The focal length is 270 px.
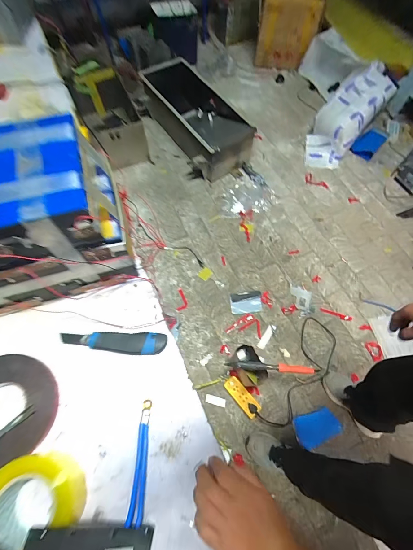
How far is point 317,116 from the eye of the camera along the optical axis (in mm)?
1701

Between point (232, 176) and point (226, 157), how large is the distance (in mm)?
113

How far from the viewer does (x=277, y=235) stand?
1473 mm

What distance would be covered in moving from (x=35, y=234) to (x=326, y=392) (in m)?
1.19

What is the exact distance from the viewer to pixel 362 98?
5.341 ft

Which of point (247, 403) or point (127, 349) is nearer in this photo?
point (127, 349)

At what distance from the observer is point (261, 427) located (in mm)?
1087

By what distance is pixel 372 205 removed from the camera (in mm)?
1554

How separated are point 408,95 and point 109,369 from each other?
2278mm

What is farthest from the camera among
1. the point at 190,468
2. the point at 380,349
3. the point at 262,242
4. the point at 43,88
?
the point at 262,242

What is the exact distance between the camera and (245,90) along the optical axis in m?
2.01

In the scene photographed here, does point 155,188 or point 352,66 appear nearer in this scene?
point 155,188

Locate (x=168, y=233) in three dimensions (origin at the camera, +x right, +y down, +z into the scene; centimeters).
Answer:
(-20.6, -22.6, 146.8)

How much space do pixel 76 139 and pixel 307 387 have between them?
3.934 feet

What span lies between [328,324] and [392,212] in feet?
2.60

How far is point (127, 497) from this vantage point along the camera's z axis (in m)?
0.42

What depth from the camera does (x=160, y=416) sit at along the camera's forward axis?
45.8cm

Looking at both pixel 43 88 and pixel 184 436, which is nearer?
pixel 184 436

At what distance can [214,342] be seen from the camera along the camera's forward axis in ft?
4.05

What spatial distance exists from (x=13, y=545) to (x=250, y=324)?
1.03 metres

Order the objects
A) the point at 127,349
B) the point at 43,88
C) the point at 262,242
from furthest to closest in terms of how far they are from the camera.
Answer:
the point at 262,242 > the point at 43,88 > the point at 127,349

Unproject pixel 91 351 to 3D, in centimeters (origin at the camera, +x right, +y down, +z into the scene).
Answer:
(-21.2, 14.1, 49.8)

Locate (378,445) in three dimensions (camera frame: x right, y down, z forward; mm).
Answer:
(653, 646, 1024)
